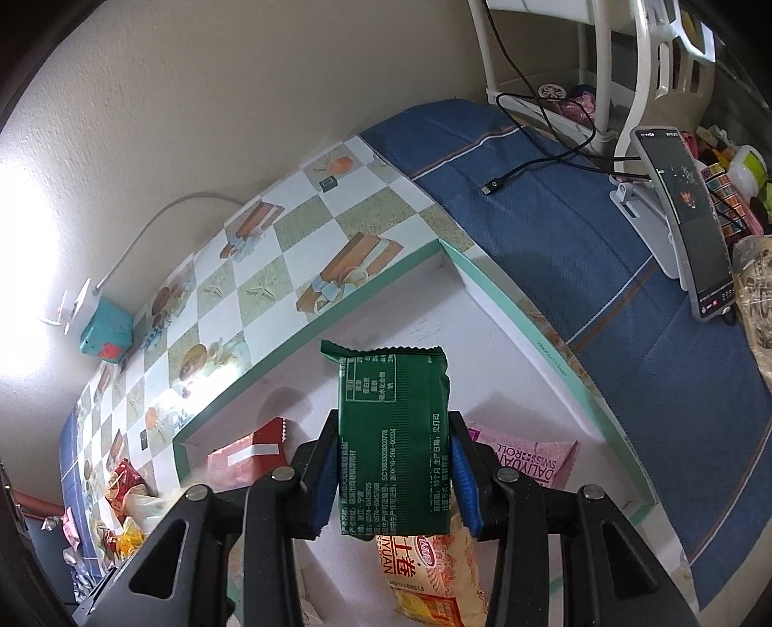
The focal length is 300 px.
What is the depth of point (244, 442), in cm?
18.7
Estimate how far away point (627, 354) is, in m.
0.16
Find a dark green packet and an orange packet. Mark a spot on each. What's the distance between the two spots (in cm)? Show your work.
Dark green packet: pixel (393, 434), depth ~ 9.7 cm
Orange packet: pixel (430, 574), depth ~ 10.5 cm
Gap in the image plane ~ 7.9 cm
Depth gap = 10.5 - 9.7 = 0.8 cm
Total distance = sqrt(gap in the image plane**2 + depth gap**2) = sqrt(7.9**2 + 0.8**2) = 7.9 cm
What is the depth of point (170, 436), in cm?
24.8
